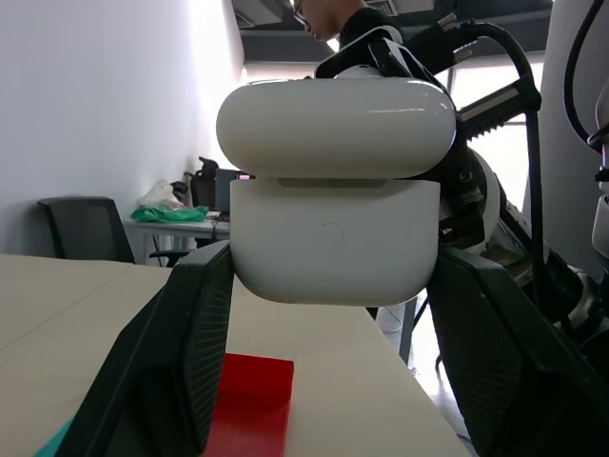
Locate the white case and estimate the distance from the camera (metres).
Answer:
(333, 190), 0.088 metres

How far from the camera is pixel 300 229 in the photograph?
3.50 inches

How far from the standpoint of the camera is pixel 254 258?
0.296 ft

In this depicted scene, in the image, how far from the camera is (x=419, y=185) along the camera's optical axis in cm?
8.7

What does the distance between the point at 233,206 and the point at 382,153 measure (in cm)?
3.9

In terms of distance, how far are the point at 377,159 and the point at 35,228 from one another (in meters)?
1.097

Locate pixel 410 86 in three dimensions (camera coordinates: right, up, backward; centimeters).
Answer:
(2.2, 3.0, -7.6)

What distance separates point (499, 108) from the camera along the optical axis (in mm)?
150

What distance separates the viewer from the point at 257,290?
3.64 inches

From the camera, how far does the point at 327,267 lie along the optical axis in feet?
0.288

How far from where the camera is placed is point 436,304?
9.1cm

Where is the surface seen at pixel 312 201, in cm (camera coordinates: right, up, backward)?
(0.2, 0.7, -8.9)

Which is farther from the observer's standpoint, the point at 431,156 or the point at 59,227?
the point at 59,227

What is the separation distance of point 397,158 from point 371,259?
2.4 cm

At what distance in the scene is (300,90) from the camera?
3.03 inches

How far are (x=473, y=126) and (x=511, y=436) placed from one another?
0.111 m

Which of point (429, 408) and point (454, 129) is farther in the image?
point (429, 408)
